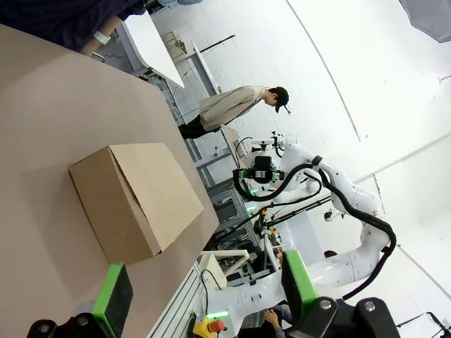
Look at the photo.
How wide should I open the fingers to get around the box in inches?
7.0 inches
